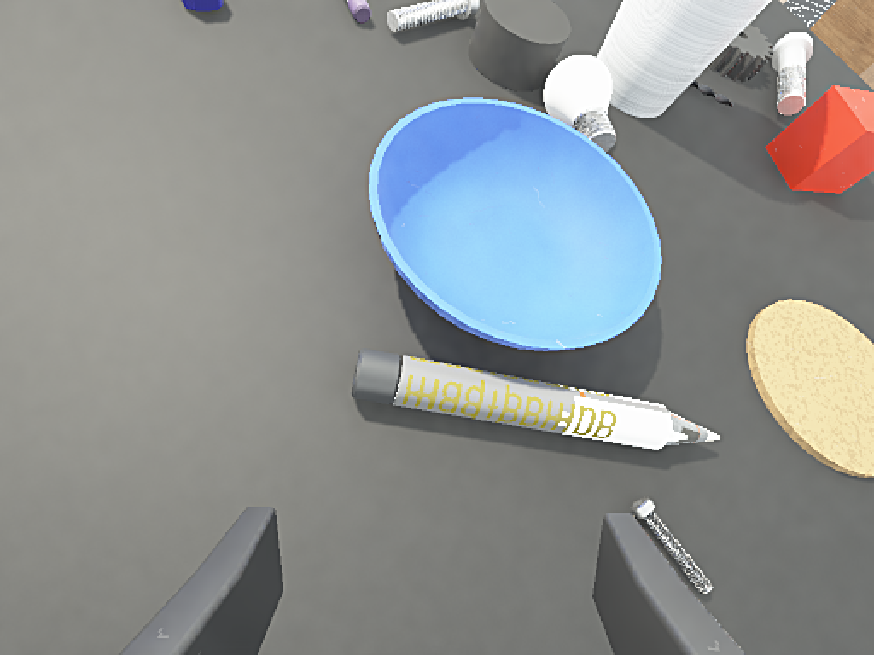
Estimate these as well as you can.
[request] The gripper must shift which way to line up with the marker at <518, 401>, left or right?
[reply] Right, judging by the image.
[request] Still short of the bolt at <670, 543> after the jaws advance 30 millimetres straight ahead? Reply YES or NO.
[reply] YES.
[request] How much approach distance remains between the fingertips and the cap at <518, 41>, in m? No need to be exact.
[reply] The cap at <518, 41>: 0.20 metres.
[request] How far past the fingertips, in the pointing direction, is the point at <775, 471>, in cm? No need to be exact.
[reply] The point at <775, 471> is 10 centimetres ahead.
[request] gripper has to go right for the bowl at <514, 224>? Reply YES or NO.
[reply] YES.
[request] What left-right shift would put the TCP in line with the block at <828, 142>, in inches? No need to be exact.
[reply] Should be 9 inches to the right.
